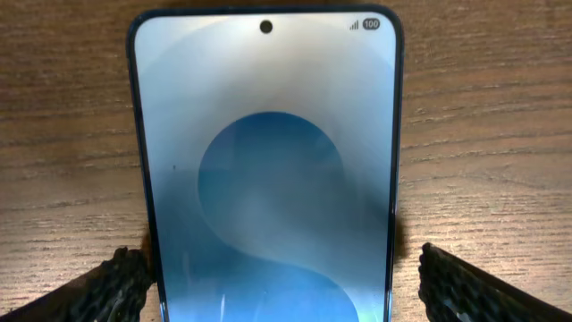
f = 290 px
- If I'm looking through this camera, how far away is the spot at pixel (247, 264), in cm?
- 9.1cm
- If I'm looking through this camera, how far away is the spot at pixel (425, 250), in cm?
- 9.4cm
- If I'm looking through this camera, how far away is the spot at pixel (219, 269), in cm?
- 9.1cm
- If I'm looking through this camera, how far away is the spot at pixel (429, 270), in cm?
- 9.1cm
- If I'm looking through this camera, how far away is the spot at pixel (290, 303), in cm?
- 9.5cm
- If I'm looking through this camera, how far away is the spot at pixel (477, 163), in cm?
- 9.7cm
